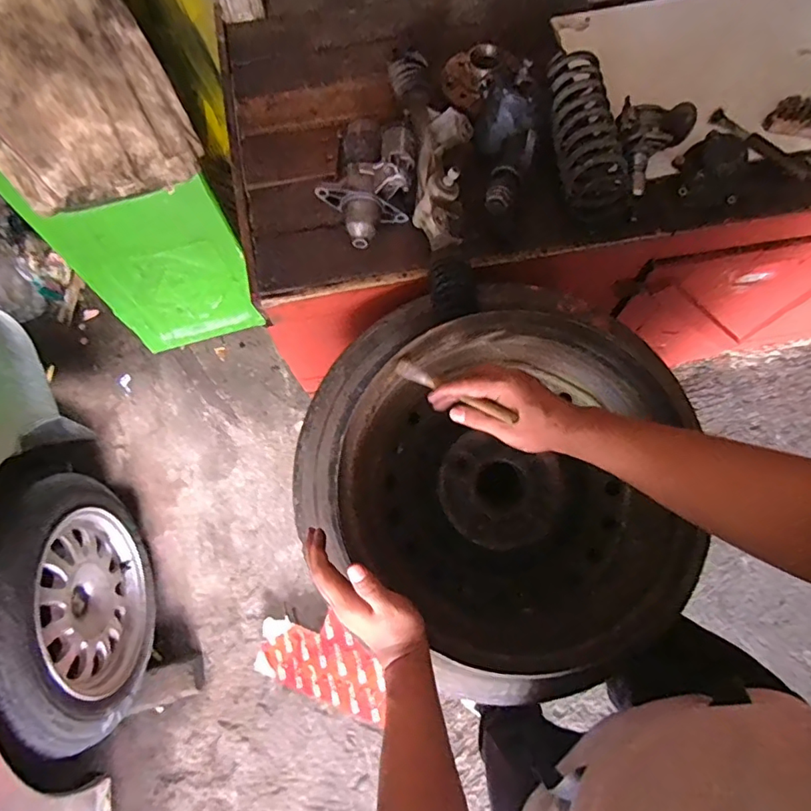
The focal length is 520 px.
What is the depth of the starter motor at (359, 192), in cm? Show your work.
Opposite edges: (362, 119), (362, 250)
Actual span ≈ 19.9 cm
Span in the image = 250 - 119 = 131 px
Depth = focal length × actual span / span in the image = 520 × 19.9 / 131 = 79.0 cm
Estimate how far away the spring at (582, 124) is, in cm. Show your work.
Opposite edges: (567, 52), (603, 217)
Actual span ≈ 26.1 cm
Span in the image = √((603 - 567)² + (217 - 52)²) = 169 px
Depth = focal length × actual span / span in the image = 520 × 26.1 / 169 = 80.3 cm
